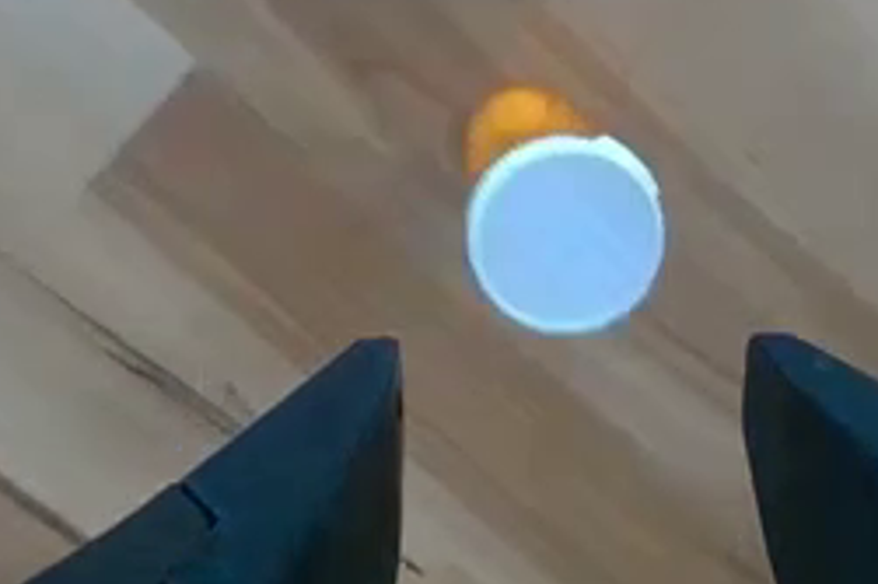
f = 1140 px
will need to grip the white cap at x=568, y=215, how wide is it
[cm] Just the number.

2.5

